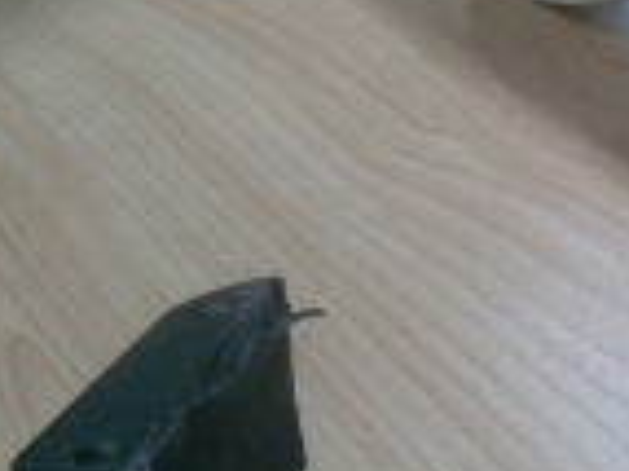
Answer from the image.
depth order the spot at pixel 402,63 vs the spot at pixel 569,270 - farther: The spot at pixel 402,63.
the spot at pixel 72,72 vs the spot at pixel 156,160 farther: The spot at pixel 72,72.
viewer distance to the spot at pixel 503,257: 24.0 cm.
